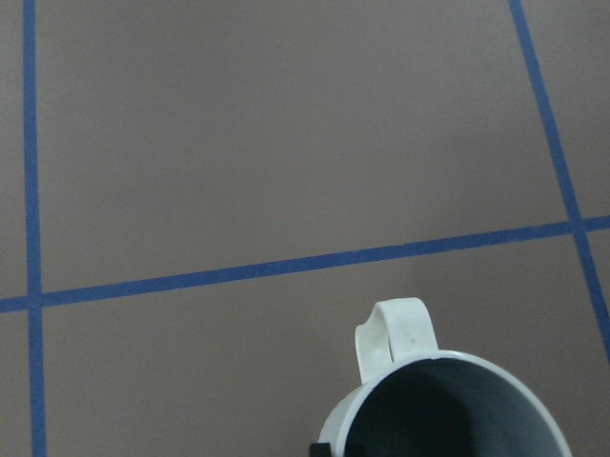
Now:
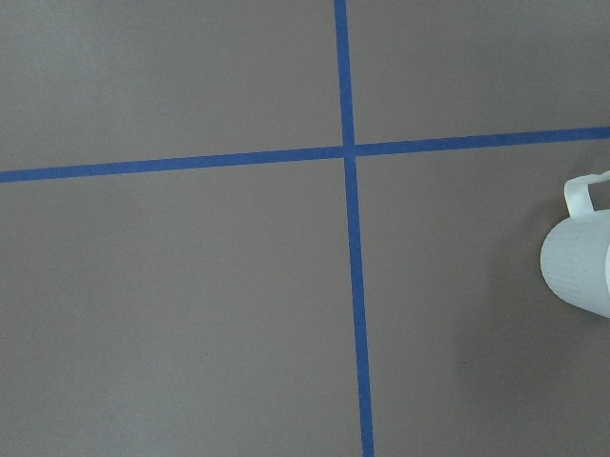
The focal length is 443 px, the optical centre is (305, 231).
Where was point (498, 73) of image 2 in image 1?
[203, 205]
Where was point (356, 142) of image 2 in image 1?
[43, 291]
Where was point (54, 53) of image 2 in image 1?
out of view
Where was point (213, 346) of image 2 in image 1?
out of view
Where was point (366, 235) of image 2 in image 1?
[51, 404]
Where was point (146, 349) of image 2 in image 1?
out of view
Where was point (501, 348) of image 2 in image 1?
out of view
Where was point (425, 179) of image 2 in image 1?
[122, 329]
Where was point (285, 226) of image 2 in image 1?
out of view
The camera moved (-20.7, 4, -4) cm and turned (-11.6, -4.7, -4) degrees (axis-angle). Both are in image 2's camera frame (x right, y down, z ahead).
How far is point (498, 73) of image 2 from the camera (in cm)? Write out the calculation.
Same point in image 1: (203, 205)
Lens distortion: small
Corrected for the turn = (203, 205) rotated by (11.6, 4.7, 4) degrees = (243, 108)
Parallax in x = 243 − 498 = -255 px
Pixels from centre = 243 − 305 = -62 px
Depth = (focal length × move right − pixels from centre × move ahead) / parallax = (443 × (-20.7) − (-62) × (-4)) / (-255) = (-9170.1 − 248) / (-255) = -9418.1 / (-255) = 36.9 cm
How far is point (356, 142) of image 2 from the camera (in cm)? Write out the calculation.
Same point in image 1: (43, 291)
Lens distortion: small
Corrected for the turn = (43, 291) rotated by (11.6, 4.7, 4) degrees = (90, 184)
Parallax in x = 90 − 356 = -266 px
Pixels from centre = 90 − 305 = -215 px
Depth = (focal length × move right − pixels from centre × move ahead) / parallax = (443 × (-20.7) − (-215) × (-4)) / (-266) = (-9170.1 − 860) / (-266) = -10030.1 / (-266) = 37.7 cm
